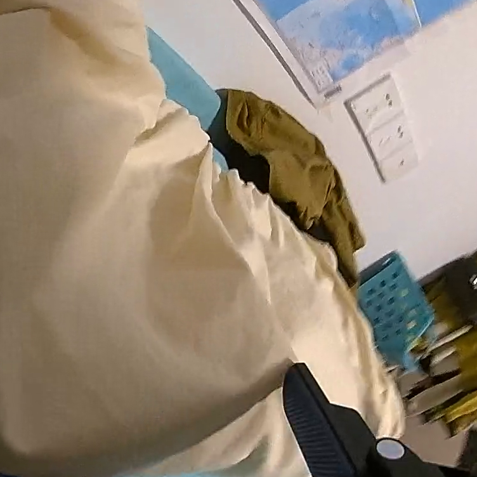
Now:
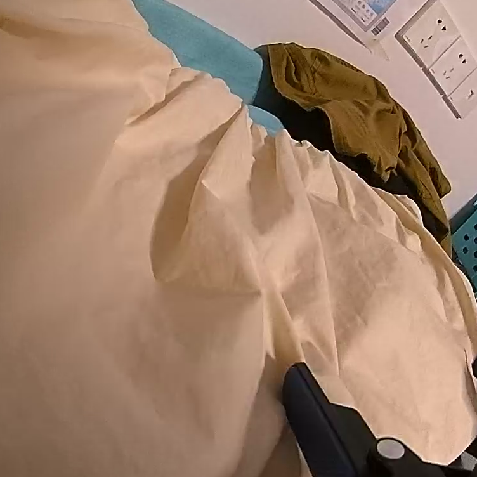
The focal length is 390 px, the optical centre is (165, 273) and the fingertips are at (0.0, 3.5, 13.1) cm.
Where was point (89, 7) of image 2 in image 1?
[127, 37]
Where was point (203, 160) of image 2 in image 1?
[186, 183]
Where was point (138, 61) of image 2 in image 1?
[143, 89]
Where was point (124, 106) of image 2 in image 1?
[134, 128]
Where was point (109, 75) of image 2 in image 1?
[122, 97]
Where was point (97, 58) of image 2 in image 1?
[122, 82]
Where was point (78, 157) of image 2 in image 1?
[104, 161]
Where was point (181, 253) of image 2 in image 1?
[179, 252]
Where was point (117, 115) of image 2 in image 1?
[128, 134]
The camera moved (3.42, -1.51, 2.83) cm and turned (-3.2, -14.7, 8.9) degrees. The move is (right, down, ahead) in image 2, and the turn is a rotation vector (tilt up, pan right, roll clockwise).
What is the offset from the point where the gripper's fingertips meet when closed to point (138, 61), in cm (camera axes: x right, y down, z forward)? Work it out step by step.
In image 1: (143, 89)
Lens distortion: significant, but it mostly cancels in the depth
Without the rotation = (143, 89) rotated by (3.2, 14.7, -8.9) degrees = (213, 58)
Parallax in x = 213 - 138 = 75 px
Pixels from centre = 213 - 165 = 48 px
Depth = (focal length · move right - pixels from centre · move ahead) / parallax = (390 · 3.42 - 48 · 2.83) / 75 = (1333.8 - 135.84) / 75 = 1197.96 / 75 = 16.0 cm
Right of the camera ≈ -1.3 cm
Down from the camera ≈ -9.8 cm
Offset = (right, down, depth) - fingertips = (-1.3, -9.8, 16.0) - (0.0, 3.5, 13.1) = (-1.3, -13.3, 2.9) cm
Between the fingers? no
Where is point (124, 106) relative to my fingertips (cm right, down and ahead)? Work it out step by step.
In image 1: (134, 128)
Lens distortion: significant, but it mostly cancels in the depth
Without the rotation = (134, 128) rotated by (3.2, 14.7, -8.9) degrees = (210, 101)
Parallax in x = 210 - 124 = 86 px
Pixels from centre = 210 - 165 = 45 px
Depth = (focal length · move right - pixels from centre · move ahead) / parallax = (390 · 3.42 - 45 · 2.83) / 86 = (1333.8 - 127.35) / 86 = 1206.45 / 86 = 14.0 cm
Right of the camera ≈ -1.6 cm
Down from the camera ≈ -6.4 cm
Offset = (right, down, depth) - fingertips = (-1.6, -6.4, 14.0) - (0.0, 3.5, 13.1) = (-1.6, -9.9, 0.9) cm
Between the fingers? no
